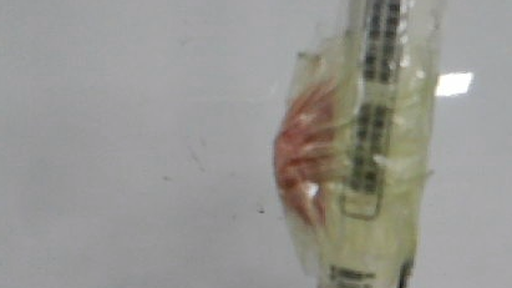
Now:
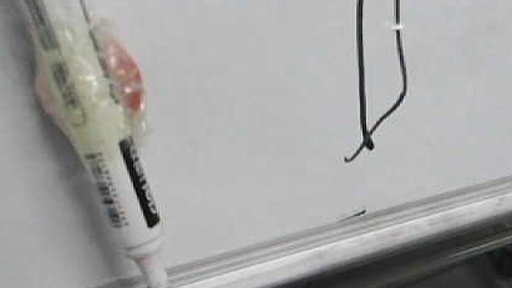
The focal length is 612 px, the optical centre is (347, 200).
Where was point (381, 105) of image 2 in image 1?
out of view
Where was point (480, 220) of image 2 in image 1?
out of view
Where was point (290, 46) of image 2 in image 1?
[477, 133]
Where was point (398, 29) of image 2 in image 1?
out of view
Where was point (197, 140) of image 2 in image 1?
hidden
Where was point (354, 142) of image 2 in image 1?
out of view
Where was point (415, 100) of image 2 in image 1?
out of view
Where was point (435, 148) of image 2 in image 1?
out of view
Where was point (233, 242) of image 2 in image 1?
out of view
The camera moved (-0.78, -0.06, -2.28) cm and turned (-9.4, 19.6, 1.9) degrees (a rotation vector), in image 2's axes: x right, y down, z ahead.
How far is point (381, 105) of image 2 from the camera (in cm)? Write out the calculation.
Same point in image 1: out of view, so can't triangulate
Depth ~ 25.4 cm
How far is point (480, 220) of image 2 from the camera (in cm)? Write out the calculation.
Same point in image 1: out of view, so can't triangulate
Depth ~ 29.3 cm
